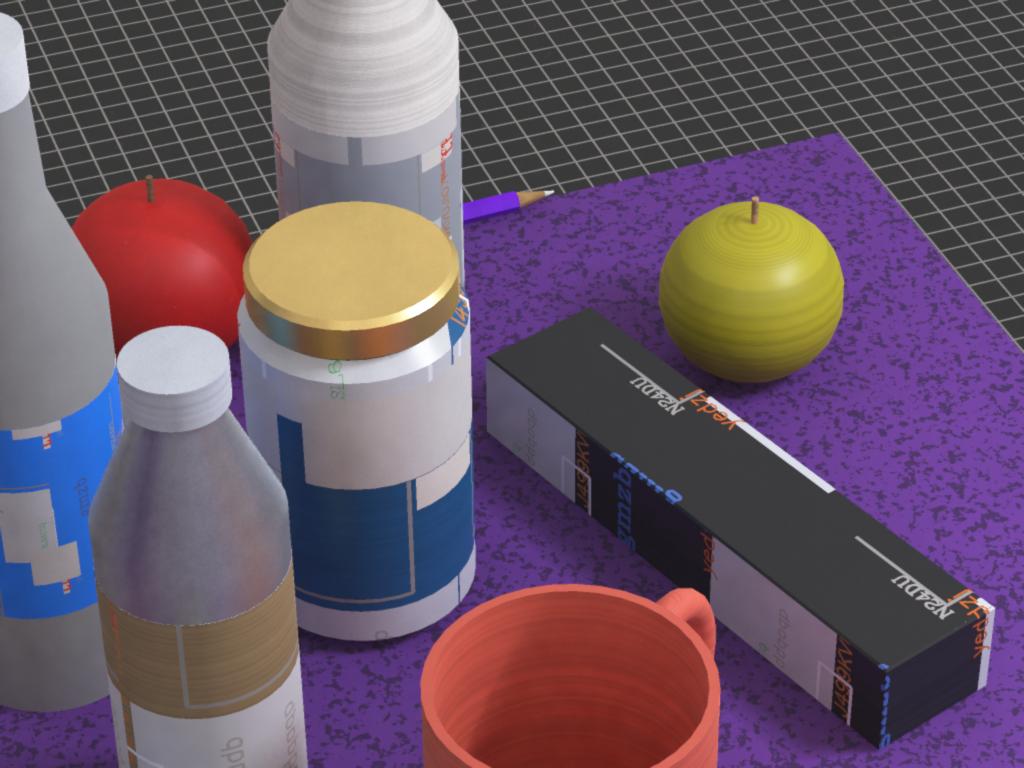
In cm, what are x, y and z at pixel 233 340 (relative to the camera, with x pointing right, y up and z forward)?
(-9.9, 1.6, 108.1)

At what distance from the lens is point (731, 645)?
979 millimetres

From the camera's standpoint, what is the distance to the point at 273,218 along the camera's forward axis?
2338 mm

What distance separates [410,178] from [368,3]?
2.57 inches

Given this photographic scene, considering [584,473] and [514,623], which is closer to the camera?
[514,623]

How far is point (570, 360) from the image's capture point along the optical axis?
104.1 centimetres

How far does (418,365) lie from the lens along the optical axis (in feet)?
3.00

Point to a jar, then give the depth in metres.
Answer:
[364,413], 0.916 metres

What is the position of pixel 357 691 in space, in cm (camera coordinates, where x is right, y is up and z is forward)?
(-4.9, -9.8, 96.4)

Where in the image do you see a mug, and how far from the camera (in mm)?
[574,682], 887 mm

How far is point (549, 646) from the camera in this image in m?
0.88

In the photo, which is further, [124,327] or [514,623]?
[124,327]

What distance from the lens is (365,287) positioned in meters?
0.91

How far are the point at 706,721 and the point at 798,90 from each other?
1693mm

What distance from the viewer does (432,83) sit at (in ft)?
3.35

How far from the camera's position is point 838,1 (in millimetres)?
2581

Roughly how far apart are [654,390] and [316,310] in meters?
0.17

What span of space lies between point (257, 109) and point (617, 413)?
147.9cm
